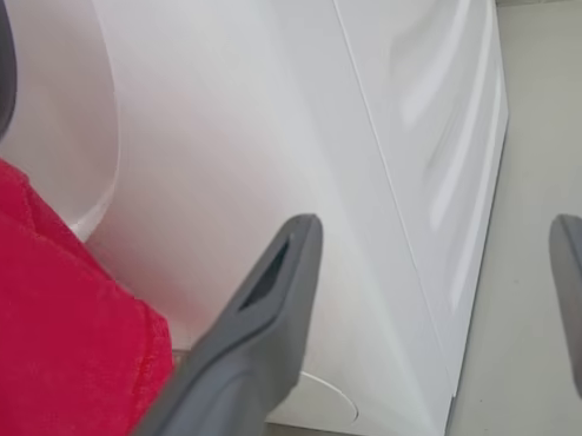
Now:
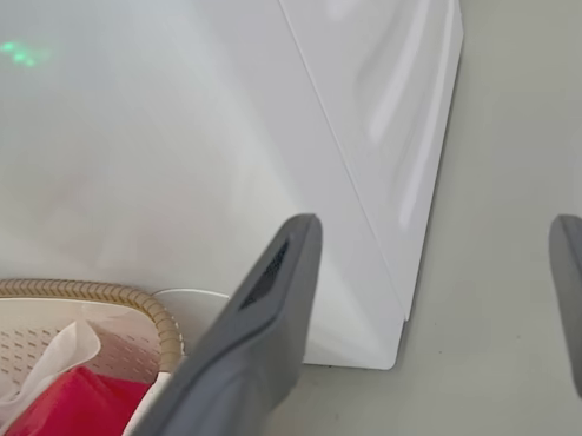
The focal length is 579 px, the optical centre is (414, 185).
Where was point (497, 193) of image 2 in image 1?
[541, 272]
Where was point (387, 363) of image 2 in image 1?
out of view
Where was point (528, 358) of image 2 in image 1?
out of view
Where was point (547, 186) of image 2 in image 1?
out of view
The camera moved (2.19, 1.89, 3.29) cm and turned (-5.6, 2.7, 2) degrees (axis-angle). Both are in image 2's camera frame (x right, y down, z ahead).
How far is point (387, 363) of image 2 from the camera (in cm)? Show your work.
Match in image 1: out of view, so can't triangulate
Depth ≈ 44.3 cm
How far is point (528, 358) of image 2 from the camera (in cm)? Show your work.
Match in image 1: out of view, so can't triangulate
Depth ≈ 46.6 cm
